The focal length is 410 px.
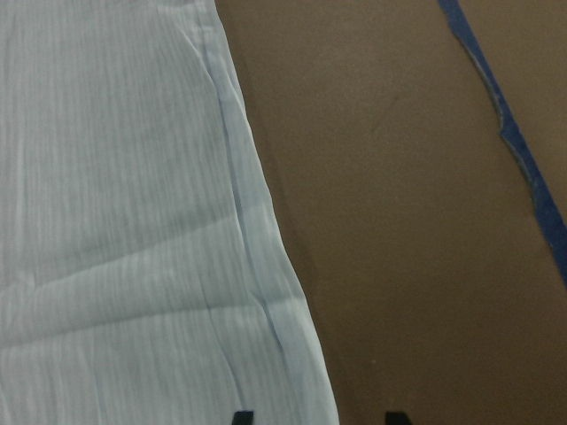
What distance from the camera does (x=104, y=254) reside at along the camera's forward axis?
0.667 ft

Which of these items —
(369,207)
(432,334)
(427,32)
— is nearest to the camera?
(432,334)

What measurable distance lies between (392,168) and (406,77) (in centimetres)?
5.2

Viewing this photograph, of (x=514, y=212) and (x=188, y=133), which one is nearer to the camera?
(x=514, y=212)

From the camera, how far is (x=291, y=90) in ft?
0.717

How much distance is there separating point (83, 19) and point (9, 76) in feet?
0.194

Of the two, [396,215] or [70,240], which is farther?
[70,240]

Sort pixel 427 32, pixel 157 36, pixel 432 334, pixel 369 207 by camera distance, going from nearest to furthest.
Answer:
pixel 432 334, pixel 369 207, pixel 427 32, pixel 157 36

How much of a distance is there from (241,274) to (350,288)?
49mm

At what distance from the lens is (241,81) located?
227mm

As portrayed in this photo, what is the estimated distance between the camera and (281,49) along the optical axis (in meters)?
0.230

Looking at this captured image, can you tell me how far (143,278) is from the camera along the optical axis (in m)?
0.193

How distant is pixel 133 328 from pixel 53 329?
0.134 ft

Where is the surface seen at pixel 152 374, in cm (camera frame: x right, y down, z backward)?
(-5.7, 7.1, -17.8)

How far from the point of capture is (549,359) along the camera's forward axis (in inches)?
6.13

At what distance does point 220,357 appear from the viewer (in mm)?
175

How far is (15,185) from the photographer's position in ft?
0.746

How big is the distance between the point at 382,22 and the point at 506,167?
0.104m

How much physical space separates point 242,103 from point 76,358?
0.487ft

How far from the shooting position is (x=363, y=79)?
213 mm

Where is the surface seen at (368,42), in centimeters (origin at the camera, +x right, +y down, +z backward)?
(4.5, -9.1, -22.1)

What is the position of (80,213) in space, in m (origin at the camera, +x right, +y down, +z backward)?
(-0.106, 0.001, -0.213)

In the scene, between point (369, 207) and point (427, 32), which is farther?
point (427, 32)
